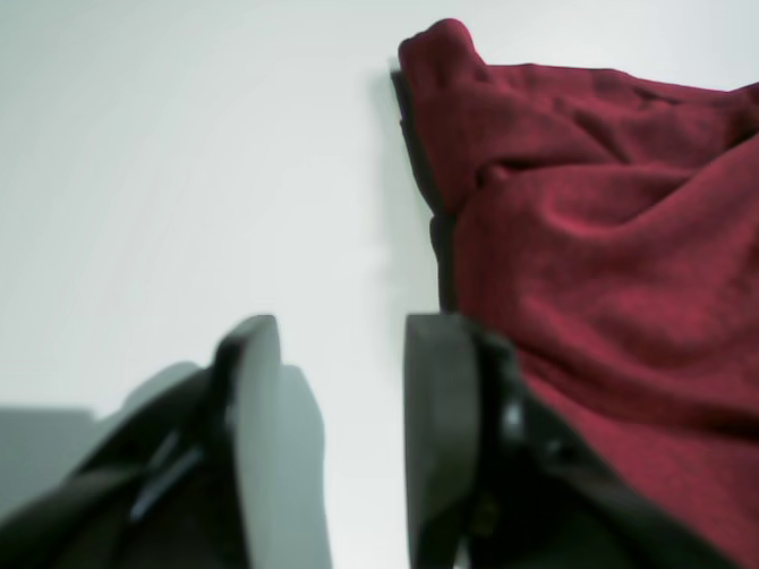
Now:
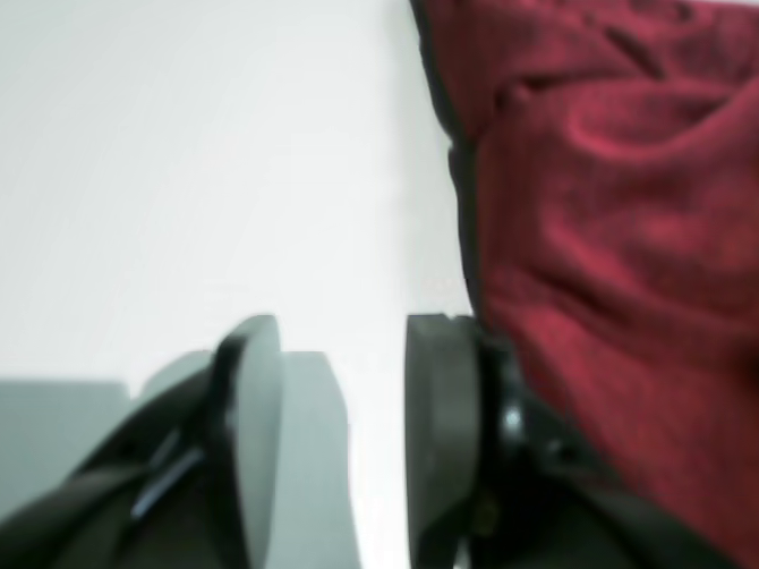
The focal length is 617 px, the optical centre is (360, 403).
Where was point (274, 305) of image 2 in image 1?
hidden
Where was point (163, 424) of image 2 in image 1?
on the gripper
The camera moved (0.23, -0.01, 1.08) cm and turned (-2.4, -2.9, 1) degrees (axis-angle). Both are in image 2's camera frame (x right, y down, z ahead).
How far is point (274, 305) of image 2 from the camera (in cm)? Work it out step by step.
In image 1: hidden, so can't triangulate
Depth ~ 15.9 cm
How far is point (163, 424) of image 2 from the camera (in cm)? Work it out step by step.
In image 1: it moves with the camera, so can't triangulate
Depth ~ 8.7 cm
